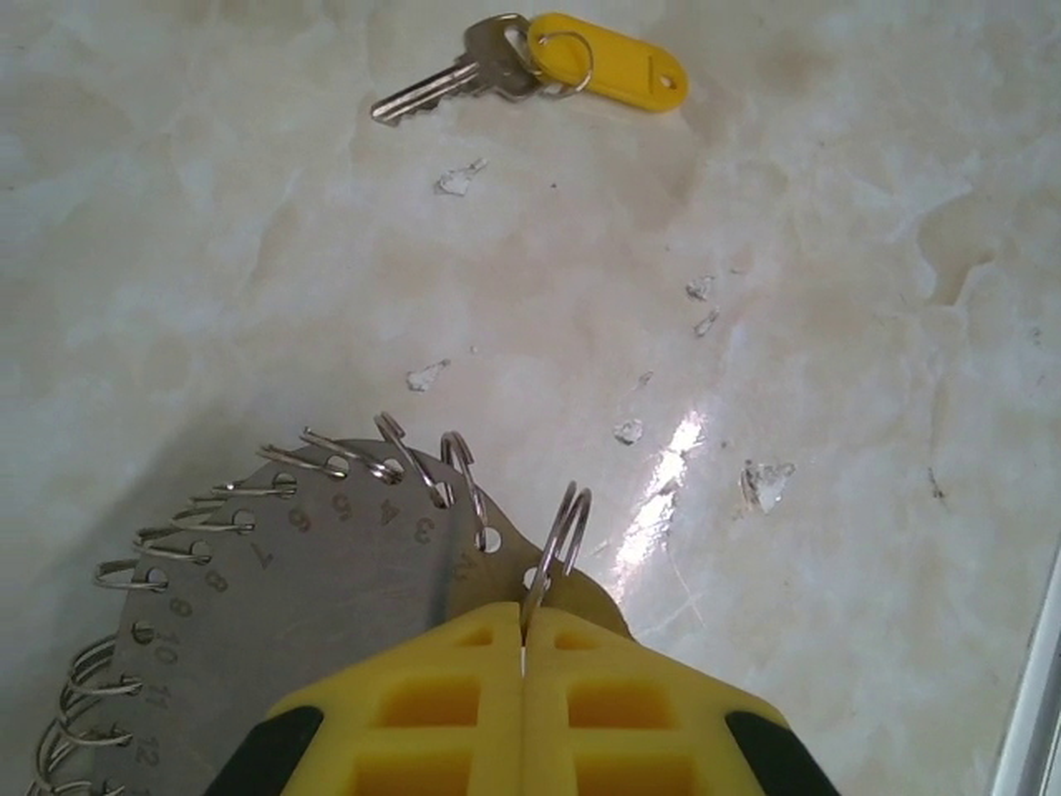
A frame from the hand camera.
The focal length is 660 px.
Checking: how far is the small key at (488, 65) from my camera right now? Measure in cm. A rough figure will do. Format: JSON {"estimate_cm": 17}
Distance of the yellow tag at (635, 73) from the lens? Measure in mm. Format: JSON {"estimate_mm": 183}
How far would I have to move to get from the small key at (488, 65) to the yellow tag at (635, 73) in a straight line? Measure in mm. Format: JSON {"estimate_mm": 42}
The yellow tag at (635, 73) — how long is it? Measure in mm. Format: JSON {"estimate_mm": 49}
